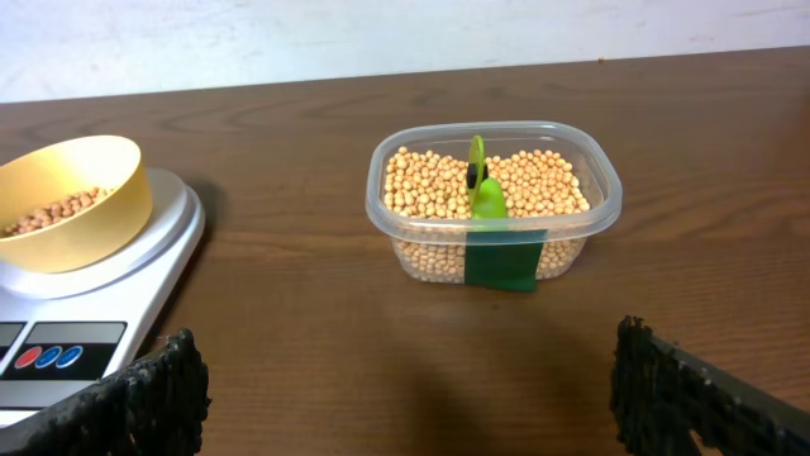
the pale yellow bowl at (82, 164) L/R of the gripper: left
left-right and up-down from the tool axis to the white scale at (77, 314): 8.5 in left; 3.7 in down
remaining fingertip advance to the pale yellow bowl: 9.6 in
